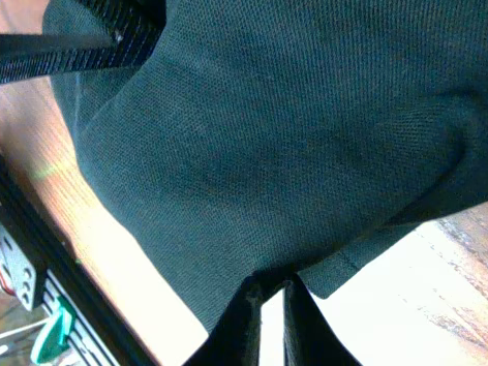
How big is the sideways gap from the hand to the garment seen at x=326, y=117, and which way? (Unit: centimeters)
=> Right 1.7 centimeters.
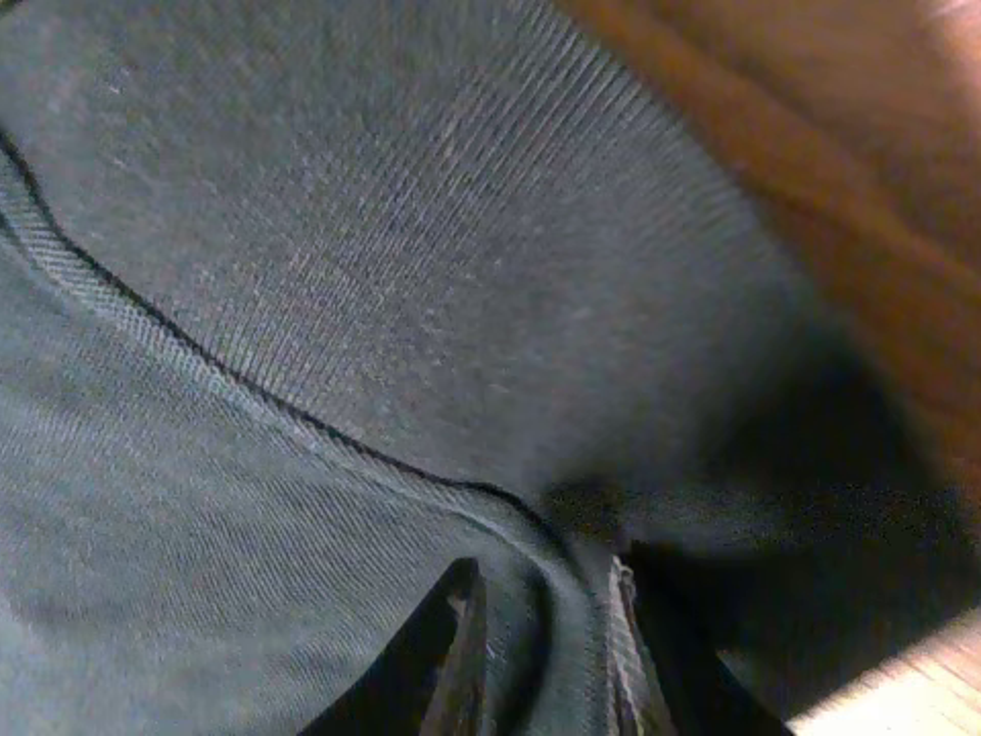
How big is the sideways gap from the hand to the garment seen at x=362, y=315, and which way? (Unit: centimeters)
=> Left 3.1 centimeters.
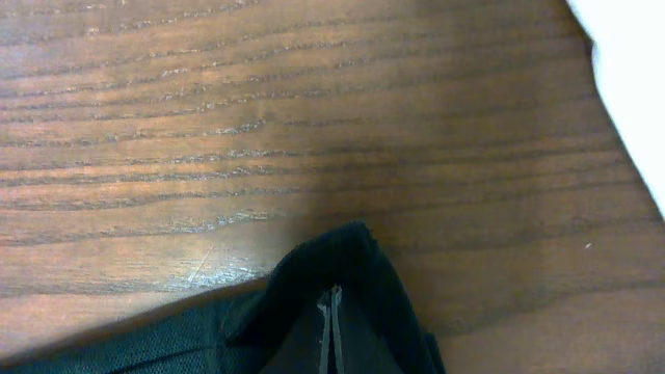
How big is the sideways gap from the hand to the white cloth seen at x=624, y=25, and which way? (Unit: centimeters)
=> Right 8.2 centimeters.
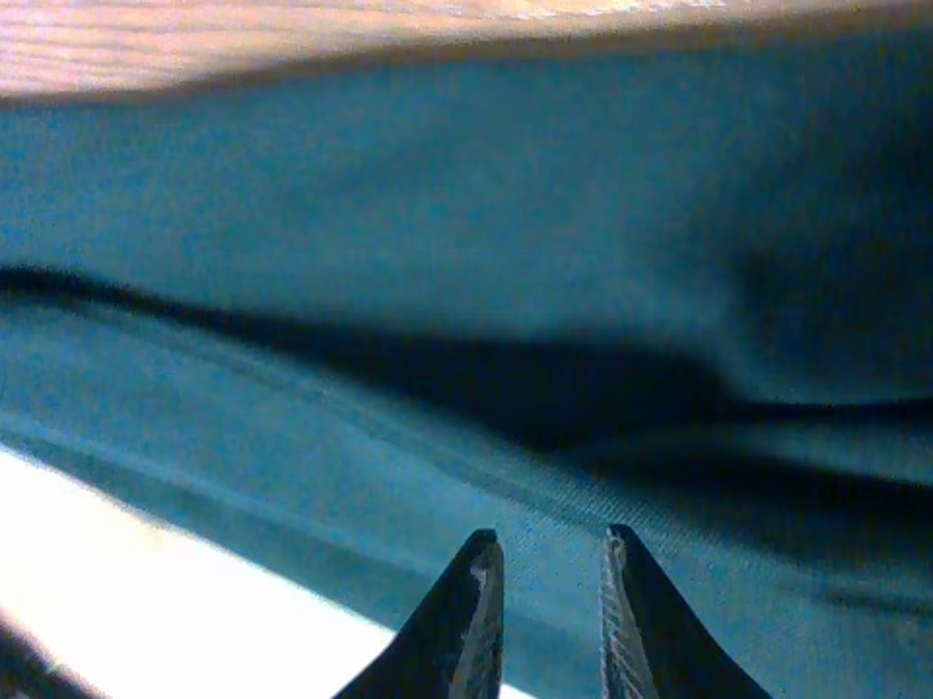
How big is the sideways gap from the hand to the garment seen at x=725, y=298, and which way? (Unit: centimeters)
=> Right 3.4 centimeters.
